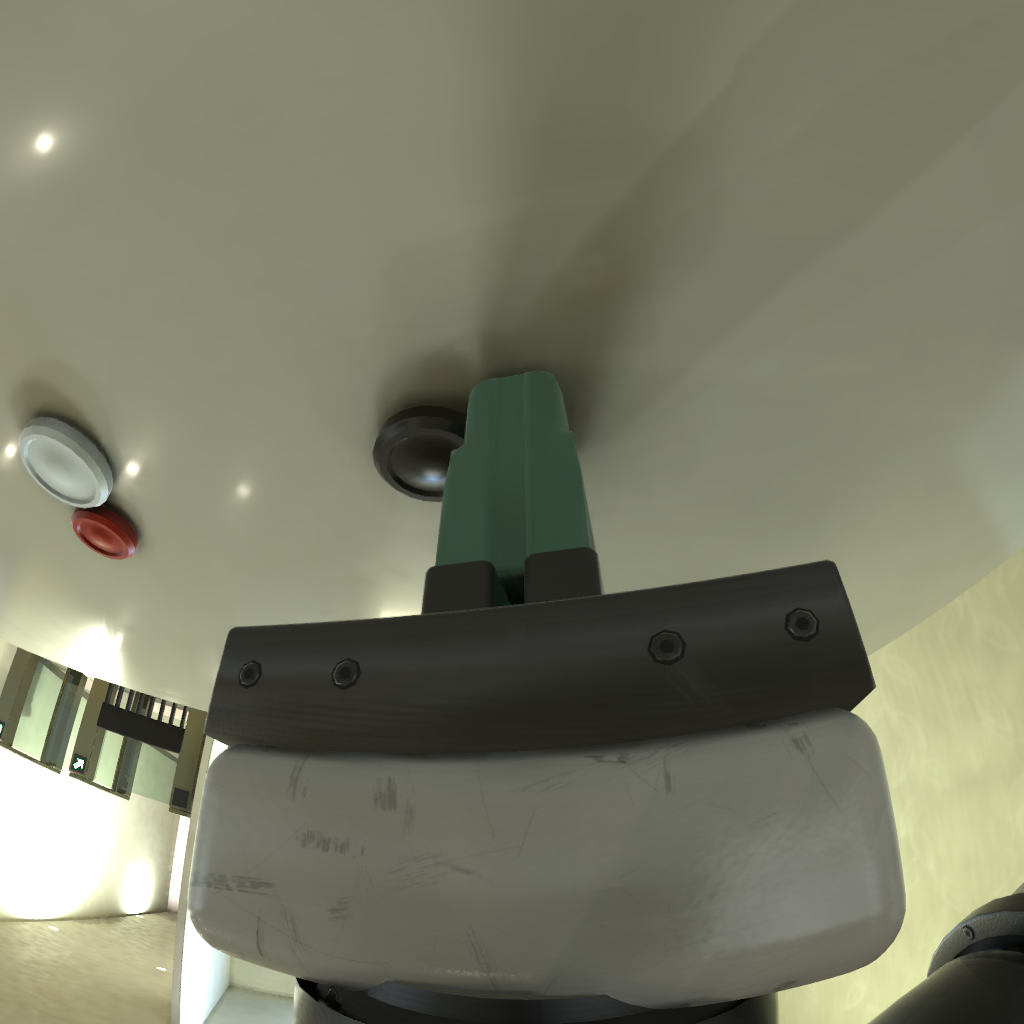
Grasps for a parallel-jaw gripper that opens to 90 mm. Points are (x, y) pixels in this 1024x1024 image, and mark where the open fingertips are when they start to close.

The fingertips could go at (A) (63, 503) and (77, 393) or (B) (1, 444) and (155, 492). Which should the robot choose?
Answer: B

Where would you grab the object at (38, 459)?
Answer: [[6, 404], [133, 507]]

